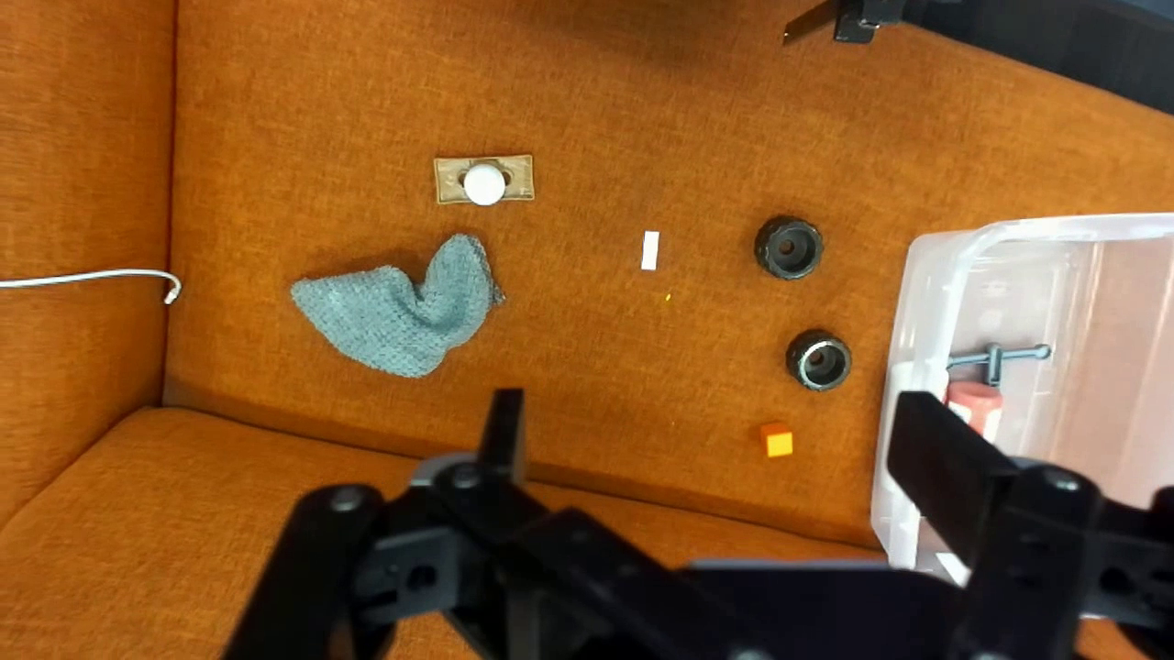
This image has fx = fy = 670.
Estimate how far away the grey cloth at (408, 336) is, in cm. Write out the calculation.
Real span ≈ 10.6 cm
Edges: (387, 266), (421, 377)
Apparent span = √((421 - 387)² + (377 - 266)²) = 116 px
Depth = focal length · real span / apparent span = 670 · 10.6 / 116 = 61.2 cm
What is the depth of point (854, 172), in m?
0.661
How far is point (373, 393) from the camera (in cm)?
68.9
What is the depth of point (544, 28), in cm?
60.1
